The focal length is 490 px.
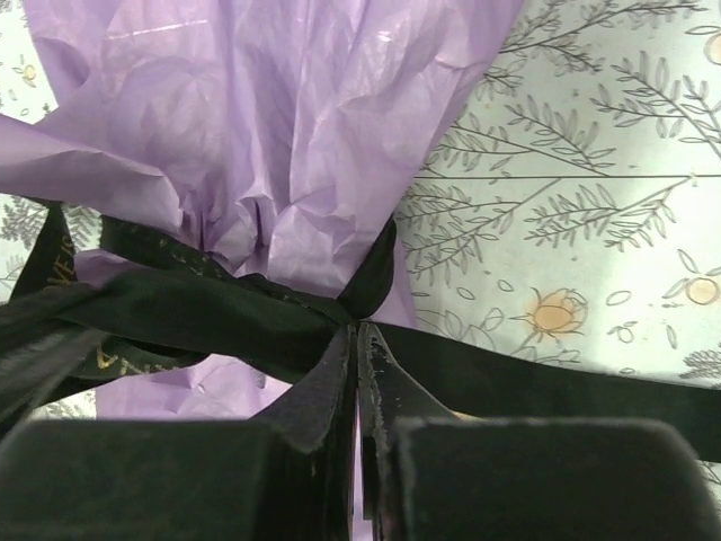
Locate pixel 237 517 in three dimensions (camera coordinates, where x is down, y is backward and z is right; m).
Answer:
(0.016, -0.030, -0.008)

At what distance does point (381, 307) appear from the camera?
0.164 meters

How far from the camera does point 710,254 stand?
0.527 ft

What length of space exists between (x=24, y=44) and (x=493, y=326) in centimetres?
27.9

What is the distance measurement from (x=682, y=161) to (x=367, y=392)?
13.8 cm

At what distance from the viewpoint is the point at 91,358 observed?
0.484 ft

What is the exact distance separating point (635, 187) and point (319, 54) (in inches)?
4.51

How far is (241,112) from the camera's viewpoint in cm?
17.3

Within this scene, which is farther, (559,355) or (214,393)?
(214,393)

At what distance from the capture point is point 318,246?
0.498ft

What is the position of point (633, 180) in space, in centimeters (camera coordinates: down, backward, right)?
(-3.1, -16.5, 9.3)

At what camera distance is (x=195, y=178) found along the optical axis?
175 millimetres

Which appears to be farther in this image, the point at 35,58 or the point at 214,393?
the point at 35,58

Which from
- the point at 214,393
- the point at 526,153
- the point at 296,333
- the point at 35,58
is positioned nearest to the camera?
the point at 296,333

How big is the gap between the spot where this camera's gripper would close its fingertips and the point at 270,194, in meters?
0.056

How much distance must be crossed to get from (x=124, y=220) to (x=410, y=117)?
10.8 cm

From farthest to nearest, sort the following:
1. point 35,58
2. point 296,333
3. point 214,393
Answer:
point 35,58
point 214,393
point 296,333

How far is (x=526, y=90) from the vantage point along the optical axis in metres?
0.173

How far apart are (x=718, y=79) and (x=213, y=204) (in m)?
0.172

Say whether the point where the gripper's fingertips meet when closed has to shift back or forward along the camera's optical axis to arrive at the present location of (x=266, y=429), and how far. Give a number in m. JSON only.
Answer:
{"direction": "back", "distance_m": 0.114}

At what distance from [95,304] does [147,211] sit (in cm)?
4.7

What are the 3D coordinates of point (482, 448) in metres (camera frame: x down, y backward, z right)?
(0.012, -0.033, 0.008)

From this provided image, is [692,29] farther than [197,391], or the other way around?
[197,391]

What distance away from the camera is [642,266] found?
169 millimetres

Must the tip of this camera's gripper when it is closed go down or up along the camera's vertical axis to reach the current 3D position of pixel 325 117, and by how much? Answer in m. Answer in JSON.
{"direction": "up", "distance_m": 0.066}

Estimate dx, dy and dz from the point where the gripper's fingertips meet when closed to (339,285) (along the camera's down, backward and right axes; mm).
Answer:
(-15, -6, -6)

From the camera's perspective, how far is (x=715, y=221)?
0.159 m
